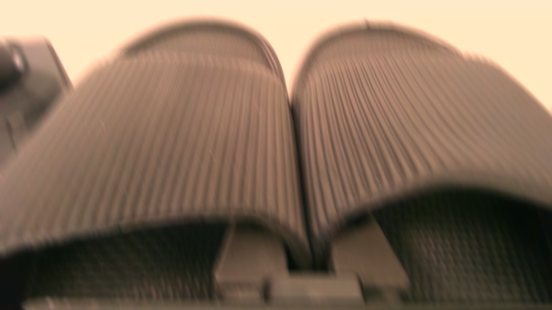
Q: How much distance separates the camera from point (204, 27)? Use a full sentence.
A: Point (204, 27) sits 15.0 cm from the camera.
